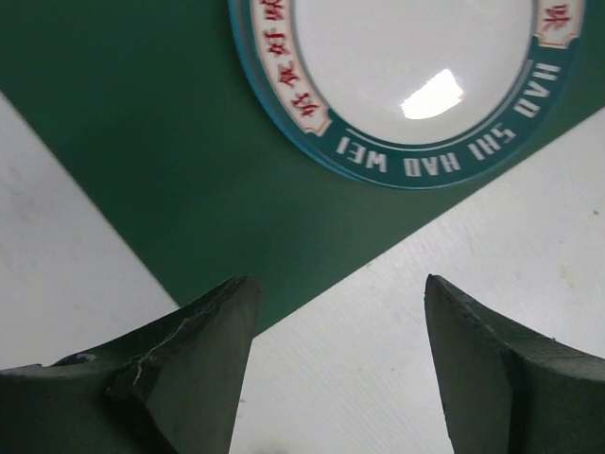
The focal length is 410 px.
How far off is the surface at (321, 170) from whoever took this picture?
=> 26.8 cm
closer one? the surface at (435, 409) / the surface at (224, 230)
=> the surface at (224, 230)
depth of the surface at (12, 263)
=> 26.3 cm
